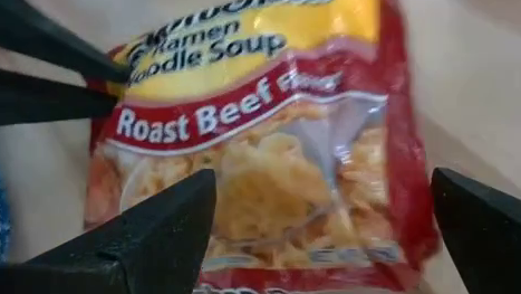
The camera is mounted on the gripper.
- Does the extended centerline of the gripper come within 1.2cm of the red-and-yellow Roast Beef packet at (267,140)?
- no
